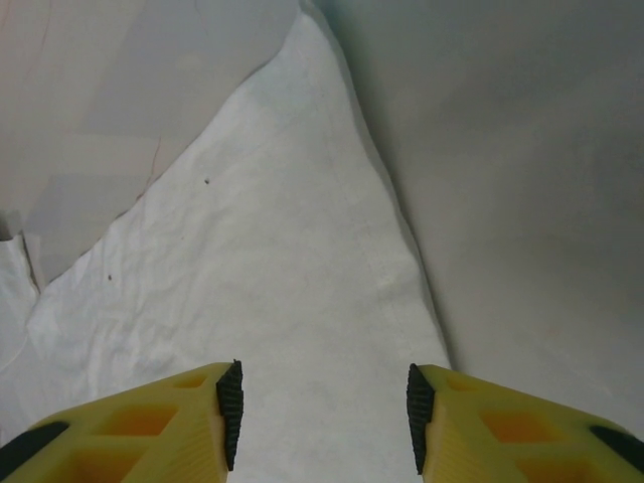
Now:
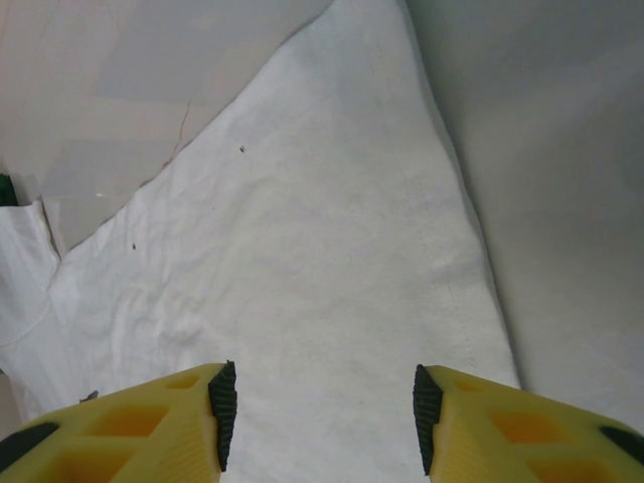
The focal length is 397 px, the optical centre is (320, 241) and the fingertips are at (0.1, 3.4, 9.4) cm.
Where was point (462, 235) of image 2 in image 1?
[401, 256]
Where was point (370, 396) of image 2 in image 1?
[331, 416]
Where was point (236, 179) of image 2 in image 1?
[203, 210]
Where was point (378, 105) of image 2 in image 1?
[323, 138]
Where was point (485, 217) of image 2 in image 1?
[420, 240]
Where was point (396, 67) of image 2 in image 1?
[336, 105]
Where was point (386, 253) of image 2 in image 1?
[337, 275]
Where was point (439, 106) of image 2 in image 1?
[374, 140]
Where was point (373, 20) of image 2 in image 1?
[315, 64]
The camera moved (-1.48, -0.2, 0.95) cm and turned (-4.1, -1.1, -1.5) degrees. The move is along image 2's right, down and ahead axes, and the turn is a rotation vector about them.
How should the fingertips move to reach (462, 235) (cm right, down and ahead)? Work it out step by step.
In image 1: (401, 256)
Lens distortion: small
With the camera's turn undone = (401, 256) rotated by (4.1, 1.1, 1.5) degrees = (409, 230)
Disparity in x = 409 − 462 = -53 px
Pixels from centre = 409 − 320 = 89 px
Depth = (focal length × move right − pixels from centre × move ahead) / disparity = (397 × (-1.48) − 89 × 0.95) / (-53) = (-587.56 − 84.55) / (-53) = -672.11 / (-53) = 12.7 cm
Right of the camera = (x − centre x) × depth / focal length = (462 − 320) × 12.7 / 397 = 4.5 cm
Down from the camera = (y − centre y) × depth / focal length = (235 − 241) × 12.7 / 397 = -0.2 cm
Offset = (right, down, depth) − fingertips = (4.5, -0.2, 12.7) − (0.1, 3.4, 9.4) = (4.4, -3.6, 3.3) cm
Between the fingers? no
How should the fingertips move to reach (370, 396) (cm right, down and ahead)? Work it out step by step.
In image 1: (331, 416)
Lens distortion: small
With the camera's turn undone = (331, 416) rotated by (4.1, 1.1, 1.5) degrees = (334, 383)
Disparity in x = 334 − 370 = -36 px
Pixels from centre = 334 − 320 = 14 px
Depth = (focal length × move right − pixels from centre × move ahead) / disparity = (397 × (-1.48) − 14 × 0.95) / (-36) = (-587.56 − 13.3) / (-36) = -600.86 / (-36) = 16.7 cm
Right of the camera = (x − centre x) × depth / focal length = (370 − 320) × 16.7 / 397 = 2.1 cm
Down from the camera = (y − centre y) × depth / focal length = (396 − 241) × 16.7 / 397 = 6.5 cm
Offset = (right, down, depth) − fingertips = (2.1, 6.5, 16.7) − (0.1, 3.4, 9.4) = (2.0, 3.1, 7.3) cm
Between the fingers? no
